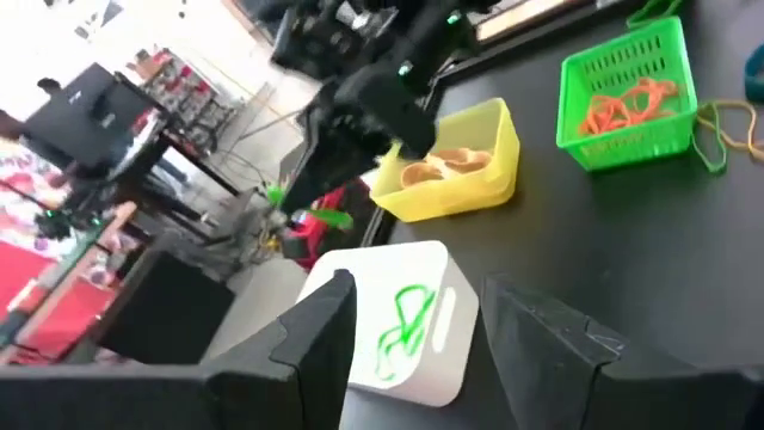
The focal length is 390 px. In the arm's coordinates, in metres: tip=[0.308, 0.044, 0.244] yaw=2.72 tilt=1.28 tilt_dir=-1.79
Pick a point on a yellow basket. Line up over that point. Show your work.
Yellow basket: pixel (479, 129)
Spot straight below the gripper: below the image
Offset right in the image ≈ 0.005 m
Offset up in the image ≈ 0.402 m
Image right, in the arm's axes = (cos(yaw), sin(yaw)) = (cos(2.72), sin(2.72)) = (-0.912, 0.409)
Image up, in the arm's axes = (-sin(yaw), cos(yaw)) = (-0.409, -0.912)
Move = offset right × image right + offset up × image up = 0.005 × (-0.912, 0.409) + 0.402 × (-0.409, -0.912) = (-0.169, -0.365) m
New position = tip + move = (0.308, 0.044) + (-0.169, -0.365) = (0.139, -0.321) m
Length of the move = √((-0.169)² + (-0.365)²) = 0.402 m
Already lined up (within 0.02 m)? 0.402 ≥ 0.02, so no
